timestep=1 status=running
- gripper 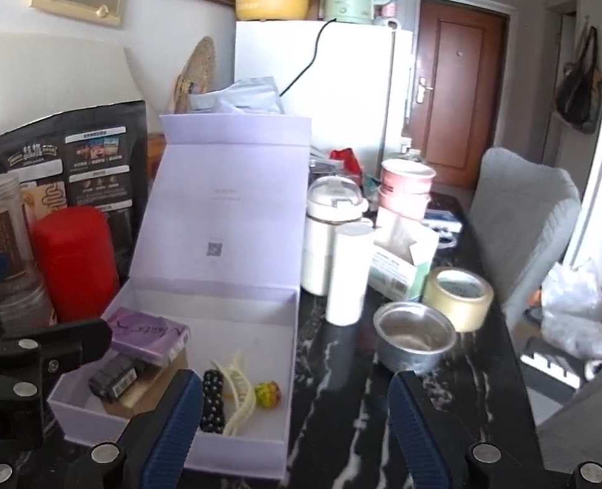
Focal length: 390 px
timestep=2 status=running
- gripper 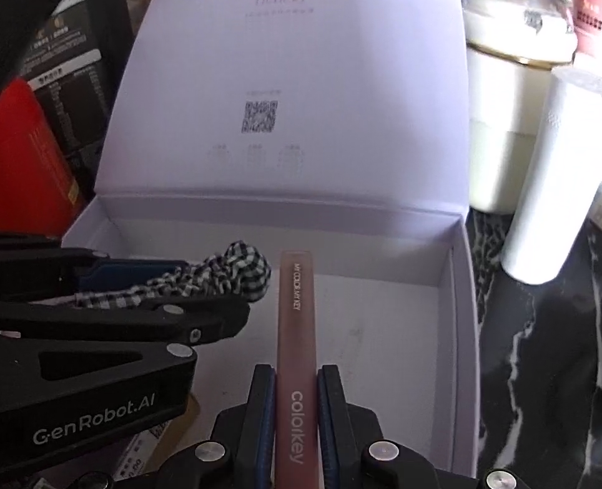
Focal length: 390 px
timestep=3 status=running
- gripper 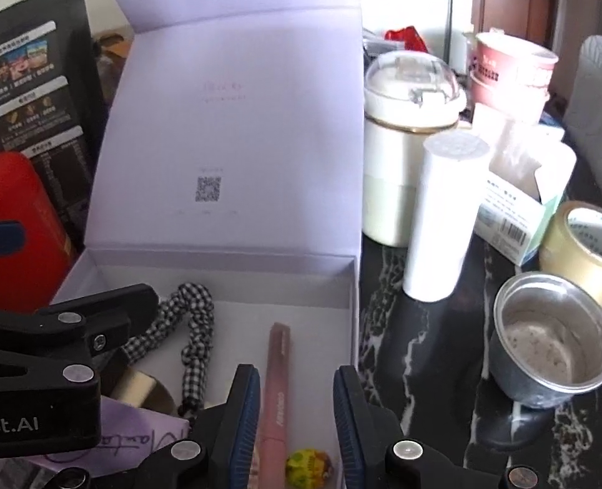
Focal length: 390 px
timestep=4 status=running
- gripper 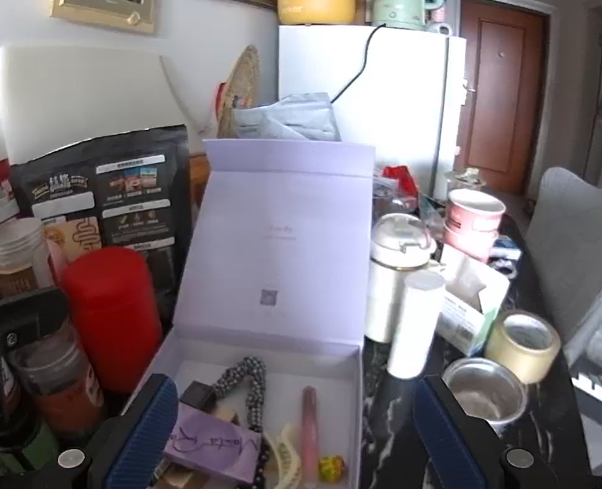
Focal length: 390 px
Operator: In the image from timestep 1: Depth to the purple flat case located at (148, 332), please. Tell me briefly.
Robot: Close to 344 millimeters.
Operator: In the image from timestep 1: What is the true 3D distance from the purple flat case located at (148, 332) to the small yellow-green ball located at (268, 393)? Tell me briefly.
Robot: My estimate is 131 millimeters.
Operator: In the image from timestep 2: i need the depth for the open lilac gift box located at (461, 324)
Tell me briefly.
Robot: 151 millimeters from the camera.
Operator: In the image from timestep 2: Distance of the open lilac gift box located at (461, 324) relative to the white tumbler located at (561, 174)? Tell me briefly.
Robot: It's about 98 millimeters.
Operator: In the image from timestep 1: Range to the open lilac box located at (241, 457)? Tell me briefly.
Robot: Looks like 280 millimeters.
